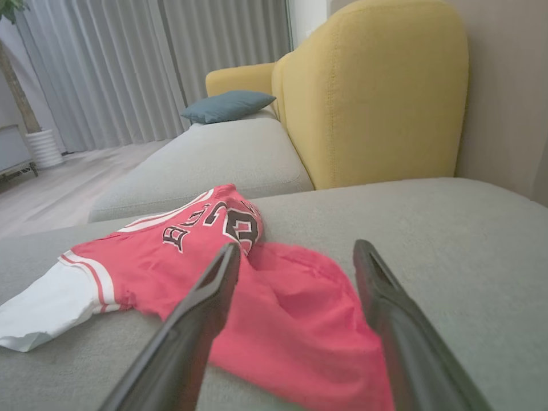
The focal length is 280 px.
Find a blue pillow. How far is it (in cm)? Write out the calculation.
Position in the image: (225, 107)
Edges: (188, 118), (269, 94)
Apparent size = sqrt((269 - 188)**2 + (118 - 94)**2) = 84 px
Actual size ~ 53.0 cm
Depth = focal length * actual size / apparent size = 280 * 53.0 / 84 = 176.7 cm
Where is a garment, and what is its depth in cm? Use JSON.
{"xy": [296, 343], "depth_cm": 17.9}
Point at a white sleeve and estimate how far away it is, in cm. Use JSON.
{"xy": [55, 304], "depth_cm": 26.5}
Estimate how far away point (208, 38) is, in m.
3.177
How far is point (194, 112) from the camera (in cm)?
171.9
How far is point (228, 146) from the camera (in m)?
0.935
